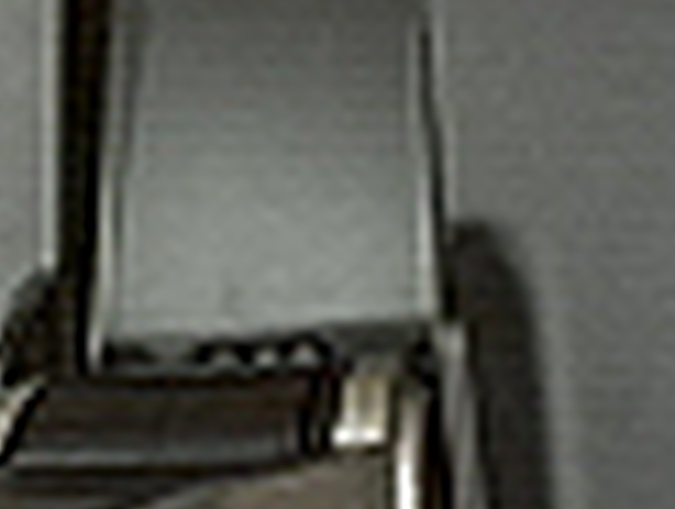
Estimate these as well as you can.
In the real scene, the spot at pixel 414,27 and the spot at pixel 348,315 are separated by 0.139 meters, point to point.
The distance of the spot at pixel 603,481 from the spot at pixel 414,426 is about 0.092 meters.
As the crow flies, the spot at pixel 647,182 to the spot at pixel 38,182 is 0.284 meters.
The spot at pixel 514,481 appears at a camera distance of 0.384 meters.
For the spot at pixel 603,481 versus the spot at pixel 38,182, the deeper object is the spot at pixel 38,182.
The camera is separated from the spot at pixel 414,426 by 0.335 meters.
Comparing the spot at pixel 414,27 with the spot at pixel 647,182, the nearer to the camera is the spot at pixel 647,182.
